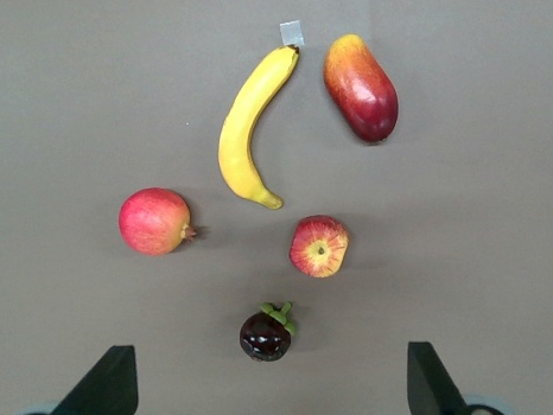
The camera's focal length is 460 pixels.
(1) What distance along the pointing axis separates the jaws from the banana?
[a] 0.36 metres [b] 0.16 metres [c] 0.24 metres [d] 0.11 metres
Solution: [a] 0.36 metres
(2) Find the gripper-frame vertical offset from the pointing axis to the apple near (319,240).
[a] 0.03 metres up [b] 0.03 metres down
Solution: [b] 0.03 metres down
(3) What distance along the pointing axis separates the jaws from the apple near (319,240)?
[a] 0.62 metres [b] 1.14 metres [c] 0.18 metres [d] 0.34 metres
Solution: [d] 0.34 metres
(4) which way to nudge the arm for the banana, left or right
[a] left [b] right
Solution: [a] left
